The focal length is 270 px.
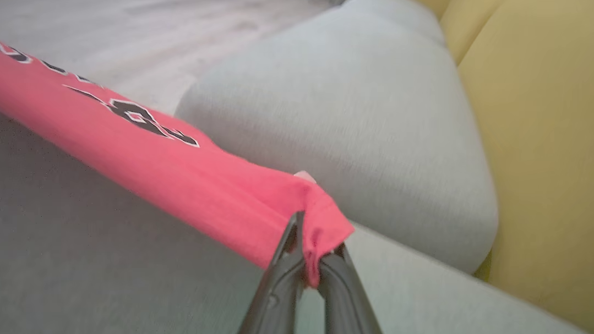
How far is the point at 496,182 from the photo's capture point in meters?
0.52

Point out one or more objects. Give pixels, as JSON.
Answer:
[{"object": "red garment", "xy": [137, 148]}]

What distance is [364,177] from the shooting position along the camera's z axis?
0.38 m

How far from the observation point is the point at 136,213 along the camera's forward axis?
0.641ft

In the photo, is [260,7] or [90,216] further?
[260,7]

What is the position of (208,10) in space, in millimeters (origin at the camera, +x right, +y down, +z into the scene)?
(-538, -957, 1774)

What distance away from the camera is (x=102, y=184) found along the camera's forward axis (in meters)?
0.21

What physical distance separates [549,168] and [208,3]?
2.05 meters

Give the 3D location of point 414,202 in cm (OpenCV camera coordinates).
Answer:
(16.8, 5.1, 37.7)

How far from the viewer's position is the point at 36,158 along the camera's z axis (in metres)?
0.21

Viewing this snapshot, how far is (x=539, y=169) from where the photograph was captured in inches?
16.91

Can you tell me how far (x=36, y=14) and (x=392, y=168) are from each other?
160.5cm

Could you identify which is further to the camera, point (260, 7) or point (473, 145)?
point (260, 7)

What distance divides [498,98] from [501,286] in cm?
50.3

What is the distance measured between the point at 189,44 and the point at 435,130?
123.2 cm

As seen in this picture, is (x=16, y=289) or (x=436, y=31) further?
(x=436, y=31)

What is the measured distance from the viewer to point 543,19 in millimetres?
664

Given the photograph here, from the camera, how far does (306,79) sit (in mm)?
490
